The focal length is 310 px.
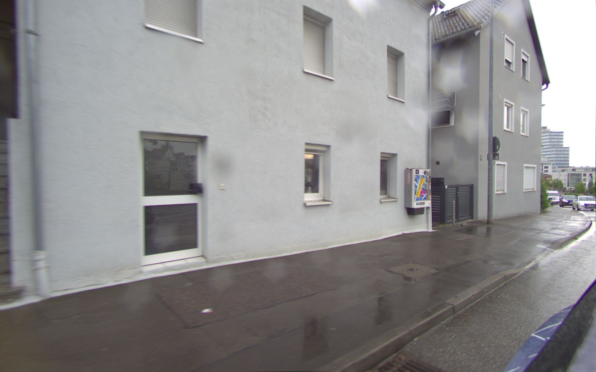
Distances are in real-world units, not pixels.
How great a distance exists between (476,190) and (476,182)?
0.29 meters

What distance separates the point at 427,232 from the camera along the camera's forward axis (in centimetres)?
854

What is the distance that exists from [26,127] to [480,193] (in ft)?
44.1

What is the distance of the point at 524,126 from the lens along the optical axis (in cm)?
1613

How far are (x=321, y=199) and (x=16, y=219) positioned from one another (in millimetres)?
4893

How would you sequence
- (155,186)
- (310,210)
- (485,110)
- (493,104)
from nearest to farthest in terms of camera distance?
(155,186) < (310,210) < (493,104) < (485,110)

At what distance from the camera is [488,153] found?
12.1m

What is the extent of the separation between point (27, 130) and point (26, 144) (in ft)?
0.49

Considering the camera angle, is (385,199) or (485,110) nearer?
(385,199)

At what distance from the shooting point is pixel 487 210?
40.7 feet

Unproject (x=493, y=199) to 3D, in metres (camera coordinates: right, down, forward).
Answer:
(7.22, 0.58, 11.16)

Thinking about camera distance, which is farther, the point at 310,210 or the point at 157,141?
the point at 310,210

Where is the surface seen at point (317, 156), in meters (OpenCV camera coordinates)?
(0.52, -0.56, 6.87)

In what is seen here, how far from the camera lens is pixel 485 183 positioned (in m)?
12.3

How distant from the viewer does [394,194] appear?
8.23m

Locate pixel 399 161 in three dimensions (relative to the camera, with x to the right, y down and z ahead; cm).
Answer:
(277, -53, 813)

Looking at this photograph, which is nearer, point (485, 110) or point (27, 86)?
point (27, 86)

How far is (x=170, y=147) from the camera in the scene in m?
4.65

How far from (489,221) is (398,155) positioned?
5.61 metres

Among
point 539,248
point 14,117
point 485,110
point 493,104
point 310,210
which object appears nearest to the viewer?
point 14,117

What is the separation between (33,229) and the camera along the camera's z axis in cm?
348

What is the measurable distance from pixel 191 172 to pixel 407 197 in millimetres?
5826

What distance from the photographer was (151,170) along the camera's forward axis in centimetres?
447
